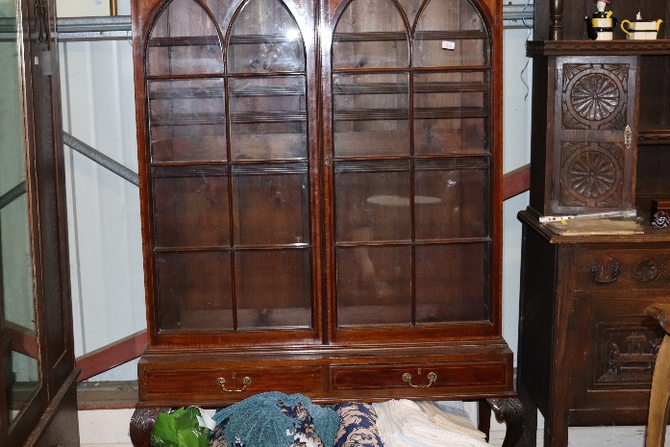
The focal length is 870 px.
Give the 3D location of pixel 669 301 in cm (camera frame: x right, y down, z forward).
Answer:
(120, 28, 315)

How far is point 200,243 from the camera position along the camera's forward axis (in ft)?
10.9

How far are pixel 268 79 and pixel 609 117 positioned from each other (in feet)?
4.24

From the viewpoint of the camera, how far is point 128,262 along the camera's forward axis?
12.2 ft

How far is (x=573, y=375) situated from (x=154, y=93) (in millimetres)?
1863

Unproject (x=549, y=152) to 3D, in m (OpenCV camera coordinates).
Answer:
(0.82, -0.27, 3.34)

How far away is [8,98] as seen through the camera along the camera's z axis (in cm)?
261

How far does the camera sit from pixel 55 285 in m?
3.13

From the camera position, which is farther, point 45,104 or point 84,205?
point 84,205

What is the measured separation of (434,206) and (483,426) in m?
0.94

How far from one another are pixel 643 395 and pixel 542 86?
4.00 feet

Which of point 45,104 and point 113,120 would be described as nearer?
point 45,104

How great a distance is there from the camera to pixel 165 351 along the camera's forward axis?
324 centimetres

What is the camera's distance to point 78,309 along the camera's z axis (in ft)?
12.2

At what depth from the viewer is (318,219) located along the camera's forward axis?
321 centimetres

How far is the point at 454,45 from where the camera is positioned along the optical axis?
10.6ft

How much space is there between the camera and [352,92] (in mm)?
3251

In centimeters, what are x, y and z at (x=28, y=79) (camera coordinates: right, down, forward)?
(-100, -47, 280)

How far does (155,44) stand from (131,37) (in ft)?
1.15

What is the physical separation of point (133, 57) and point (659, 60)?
82.4 inches
